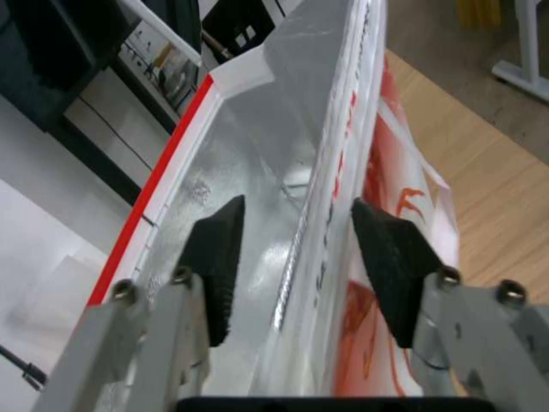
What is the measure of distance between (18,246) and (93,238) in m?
0.165

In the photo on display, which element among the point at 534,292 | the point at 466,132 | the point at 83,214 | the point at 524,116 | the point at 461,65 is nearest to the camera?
the point at 534,292

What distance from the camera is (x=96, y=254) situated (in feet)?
2.530

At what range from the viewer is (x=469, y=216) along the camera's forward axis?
1.140 feet

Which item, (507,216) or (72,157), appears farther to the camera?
(72,157)

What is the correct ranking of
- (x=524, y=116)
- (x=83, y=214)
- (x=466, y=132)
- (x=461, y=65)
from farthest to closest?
(x=461, y=65) > (x=524, y=116) > (x=83, y=214) > (x=466, y=132)

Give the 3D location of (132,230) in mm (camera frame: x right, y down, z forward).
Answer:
(-112, 14, 223)

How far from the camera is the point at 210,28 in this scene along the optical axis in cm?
233.8

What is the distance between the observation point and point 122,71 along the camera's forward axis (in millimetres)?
1129

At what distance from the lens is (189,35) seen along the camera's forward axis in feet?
3.521

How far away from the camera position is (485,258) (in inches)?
12.37

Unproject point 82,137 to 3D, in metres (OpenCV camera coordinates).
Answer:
(-0.532, -0.146, 0.776)

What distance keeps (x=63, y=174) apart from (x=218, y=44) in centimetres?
191.0

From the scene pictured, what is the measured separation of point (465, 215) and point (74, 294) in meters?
0.961

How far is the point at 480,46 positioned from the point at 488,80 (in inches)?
9.00

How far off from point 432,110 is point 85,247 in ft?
2.795

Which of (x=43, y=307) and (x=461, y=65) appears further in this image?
(x=461, y=65)

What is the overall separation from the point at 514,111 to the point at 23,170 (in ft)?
5.573

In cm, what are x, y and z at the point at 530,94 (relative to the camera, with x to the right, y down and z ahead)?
(106.1, -34.6, 112.2)

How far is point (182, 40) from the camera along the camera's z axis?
40.23 inches

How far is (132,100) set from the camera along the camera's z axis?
1136 mm

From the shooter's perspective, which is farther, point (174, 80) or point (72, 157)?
point (174, 80)

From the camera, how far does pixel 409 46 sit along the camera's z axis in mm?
1807
